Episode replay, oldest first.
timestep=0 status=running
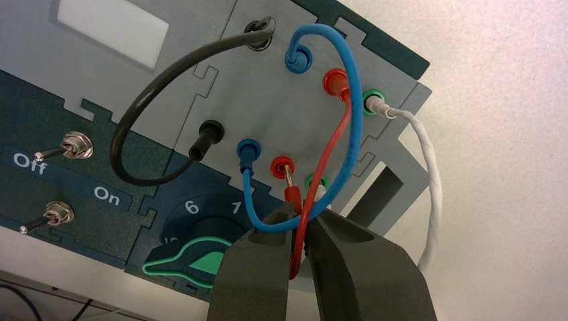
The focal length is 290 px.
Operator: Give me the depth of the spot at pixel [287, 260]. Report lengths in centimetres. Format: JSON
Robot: {"estimate_cm": 7.8}
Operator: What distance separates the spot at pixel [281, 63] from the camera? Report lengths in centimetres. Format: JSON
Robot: {"estimate_cm": 14.6}
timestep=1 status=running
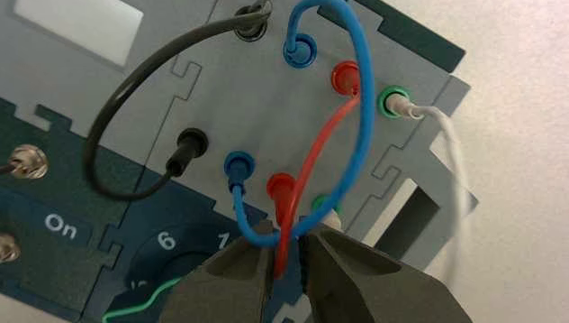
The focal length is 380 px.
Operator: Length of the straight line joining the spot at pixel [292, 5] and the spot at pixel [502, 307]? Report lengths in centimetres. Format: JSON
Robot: {"estimate_cm": 30.0}
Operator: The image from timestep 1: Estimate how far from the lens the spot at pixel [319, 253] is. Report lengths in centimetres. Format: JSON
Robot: {"estimate_cm": 11.0}
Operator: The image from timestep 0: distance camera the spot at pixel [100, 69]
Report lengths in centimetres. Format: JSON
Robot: {"estimate_cm": 14.8}
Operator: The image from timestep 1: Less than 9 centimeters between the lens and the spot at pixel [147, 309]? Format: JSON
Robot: {"estimate": false}
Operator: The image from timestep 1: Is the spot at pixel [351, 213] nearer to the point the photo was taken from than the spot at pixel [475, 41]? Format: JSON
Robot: {"estimate": true}
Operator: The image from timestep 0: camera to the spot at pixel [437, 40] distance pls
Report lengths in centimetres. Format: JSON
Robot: {"estimate_cm": 22.3}
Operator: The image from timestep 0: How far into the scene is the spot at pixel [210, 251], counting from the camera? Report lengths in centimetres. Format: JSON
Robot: {"estimate_cm": 17.3}
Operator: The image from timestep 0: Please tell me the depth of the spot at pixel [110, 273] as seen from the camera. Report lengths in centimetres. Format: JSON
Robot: {"estimate_cm": 33.0}
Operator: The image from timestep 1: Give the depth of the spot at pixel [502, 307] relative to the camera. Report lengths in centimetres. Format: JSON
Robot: {"estimate_cm": 31.9}
